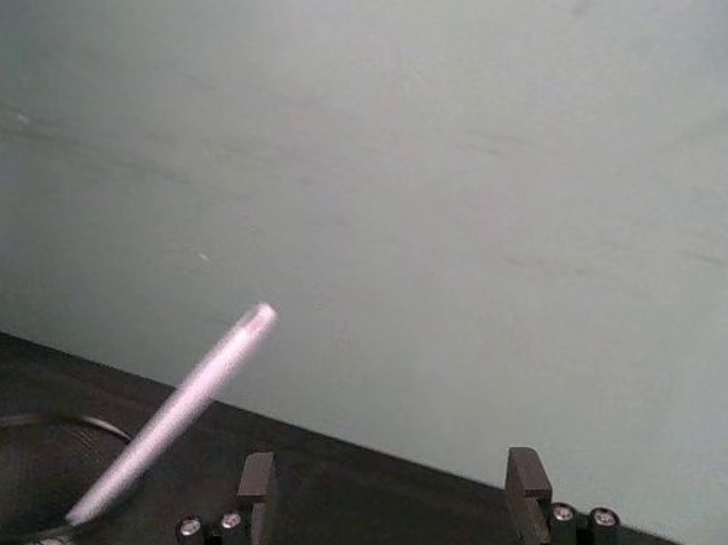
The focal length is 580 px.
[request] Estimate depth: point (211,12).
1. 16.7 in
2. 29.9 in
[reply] 2
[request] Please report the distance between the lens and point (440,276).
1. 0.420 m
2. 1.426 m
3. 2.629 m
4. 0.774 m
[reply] 4
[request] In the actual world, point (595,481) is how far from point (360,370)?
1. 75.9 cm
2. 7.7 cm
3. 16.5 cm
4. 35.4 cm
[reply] 4
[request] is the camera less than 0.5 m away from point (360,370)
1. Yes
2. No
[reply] 2
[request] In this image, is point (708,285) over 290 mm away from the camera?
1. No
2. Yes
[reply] 2
